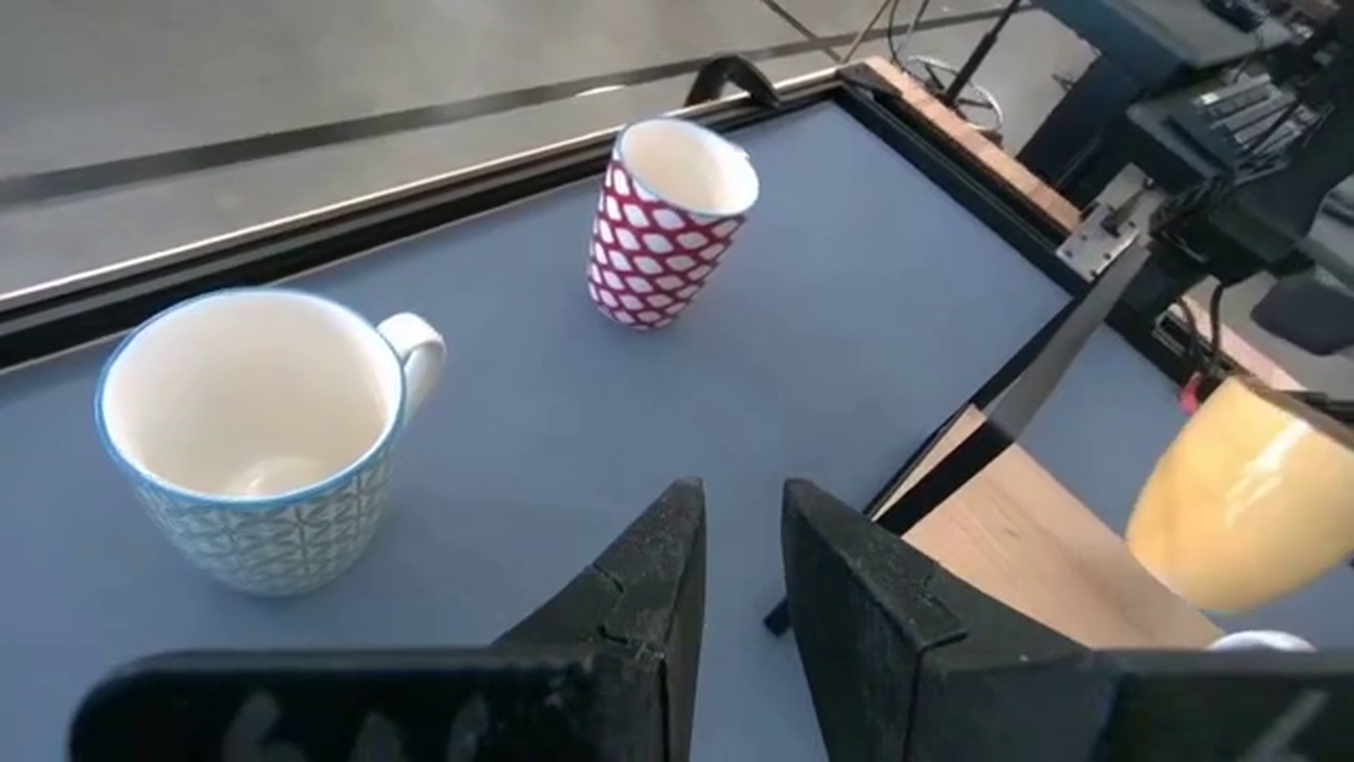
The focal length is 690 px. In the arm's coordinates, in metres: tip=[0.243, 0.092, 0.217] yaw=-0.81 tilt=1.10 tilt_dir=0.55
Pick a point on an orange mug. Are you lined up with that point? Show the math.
Orange mug: at (1242, 511)
Going straight down, the gripper lands: below the image
Error right in the image ≈ 0.287 m
Error up in the image ≈ 0.098 m
Image right, in the arm's axes = (cos(yaw), sin(yaw)) = (cos(-0.81), sin(-0.81)) = (0.689, -0.724)
Image up, in the arm's axes = (-sin(yaw), cos(yaw)) = (0.724, 0.689)
Move = error right × image right + error up × image up = 0.287 × (0.689, -0.724) + 0.098 × (0.724, 0.689) = (0.269, -0.140) m
New position = tip + move = (0.243, 0.092) + (0.269, -0.140) = (0.512, -0.048) m
Distance to move = √(0.269² + (-0.140)²) = 0.303 m
Lined up (within 0.02 m)? 0.303 ≥ 0.02, so no
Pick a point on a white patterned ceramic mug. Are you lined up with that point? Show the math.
White patterned ceramic mug: at (261, 392)
Going straight down, the gripper lands: below the image
Error right in the image ≈ -0.123 m
Error up in the image ≈ 0.113 m
Image right, in the arm's axes = (cos(yaw), sin(yaw)) = (cos(-0.81), sin(-0.81)) = (0.689, -0.724)
Image up, in the arm's axes = (-sin(yaw), cos(yaw)) = (0.724, 0.689)
Move = error right × image right + error up × image up = -0.123 × (0.689, -0.724) + 0.113 × (0.724, 0.689) = (-0.003, 0.167) m
New position = tip + move = (0.243, 0.092) + (-0.003, 0.167) = (0.240, 0.259) m
Distance to move = √((-0.003)² + 0.167²) = 0.167 m
Lined up (within 0.02 m)? 0.167 ≥ 0.02, so no
